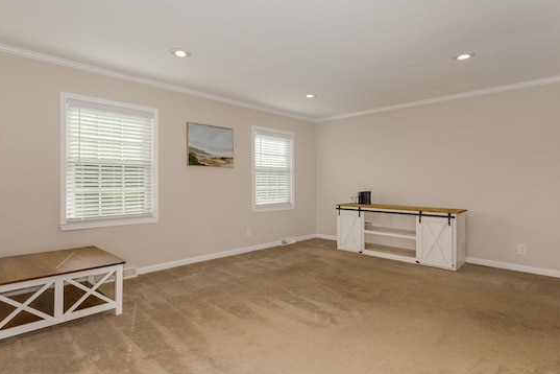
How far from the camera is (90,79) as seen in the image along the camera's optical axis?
3.56 m

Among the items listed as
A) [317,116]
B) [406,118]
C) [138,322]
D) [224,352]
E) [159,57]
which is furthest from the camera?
[317,116]

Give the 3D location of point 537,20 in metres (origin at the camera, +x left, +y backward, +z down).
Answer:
(-2.06, -2.55, -1.33)

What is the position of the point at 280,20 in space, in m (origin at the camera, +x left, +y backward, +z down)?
(0.00, -2.55, -1.35)

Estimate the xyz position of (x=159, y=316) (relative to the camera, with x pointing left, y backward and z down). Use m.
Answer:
(1.08, -2.80, 1.14)

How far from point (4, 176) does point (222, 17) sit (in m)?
2.62

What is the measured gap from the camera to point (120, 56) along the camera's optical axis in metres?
3.26

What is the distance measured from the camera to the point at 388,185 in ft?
18.2

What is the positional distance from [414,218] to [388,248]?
0.66m

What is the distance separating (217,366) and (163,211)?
259 centimetres

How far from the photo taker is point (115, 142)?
12.4 feet

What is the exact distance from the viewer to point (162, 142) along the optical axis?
418 centimetres

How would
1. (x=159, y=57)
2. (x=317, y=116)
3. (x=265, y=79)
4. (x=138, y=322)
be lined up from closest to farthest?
(x=138, y=322) → (x=159, y=57) → (x=265, y=79) → (x=317, y=116)

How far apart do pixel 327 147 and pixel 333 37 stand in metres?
3.64

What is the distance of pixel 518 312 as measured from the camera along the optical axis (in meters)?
2.93

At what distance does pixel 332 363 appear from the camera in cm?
212

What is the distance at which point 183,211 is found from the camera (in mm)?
4438

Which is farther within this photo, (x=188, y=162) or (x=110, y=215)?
(x=188, y=162)

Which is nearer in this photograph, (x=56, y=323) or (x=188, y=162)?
(x=56, y=323)

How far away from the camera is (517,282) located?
3.80m

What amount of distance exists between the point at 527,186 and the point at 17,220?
5982 millimetres

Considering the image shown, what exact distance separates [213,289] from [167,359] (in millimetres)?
1355

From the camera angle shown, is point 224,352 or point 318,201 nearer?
point 224,352
